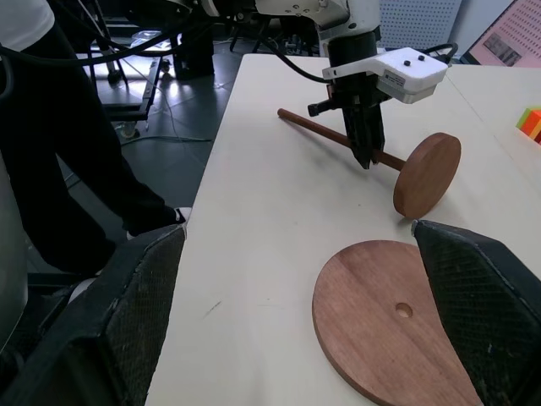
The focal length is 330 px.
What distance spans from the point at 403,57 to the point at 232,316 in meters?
0.262

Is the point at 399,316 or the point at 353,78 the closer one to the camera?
the point at 399,316

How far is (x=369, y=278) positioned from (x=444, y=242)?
195mm

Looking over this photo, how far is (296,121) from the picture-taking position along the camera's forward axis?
45.4cm

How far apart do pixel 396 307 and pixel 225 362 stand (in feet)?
0.437

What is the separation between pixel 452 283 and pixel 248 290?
207mm

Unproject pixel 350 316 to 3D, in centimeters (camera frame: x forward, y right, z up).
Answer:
(24.6, 6.3, -8.3)

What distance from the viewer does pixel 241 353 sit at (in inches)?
9.30

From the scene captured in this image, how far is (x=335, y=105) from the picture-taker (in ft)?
1.149

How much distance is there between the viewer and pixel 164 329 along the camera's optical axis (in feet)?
0.281

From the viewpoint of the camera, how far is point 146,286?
0.237ft

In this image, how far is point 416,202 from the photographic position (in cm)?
31.0

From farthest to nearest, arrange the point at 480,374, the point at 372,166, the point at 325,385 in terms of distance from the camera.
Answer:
the point at 372,166 > the point at 325,385 > the point at 480,374

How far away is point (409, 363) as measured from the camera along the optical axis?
0.730ft

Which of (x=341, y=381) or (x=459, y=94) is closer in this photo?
(x=341, y=381)

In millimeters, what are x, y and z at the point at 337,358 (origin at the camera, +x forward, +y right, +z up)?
(225, 49, -104)

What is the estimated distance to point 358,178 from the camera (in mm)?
378

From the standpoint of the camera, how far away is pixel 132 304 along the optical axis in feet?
0.214

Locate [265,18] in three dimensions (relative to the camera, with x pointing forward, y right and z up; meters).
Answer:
(0.324, 0.000, 0.184)

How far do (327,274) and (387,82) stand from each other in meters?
0.175

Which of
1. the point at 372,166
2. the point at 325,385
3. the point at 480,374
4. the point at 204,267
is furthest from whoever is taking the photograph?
the point at 372,166

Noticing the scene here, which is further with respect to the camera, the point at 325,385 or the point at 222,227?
the point at 222,227
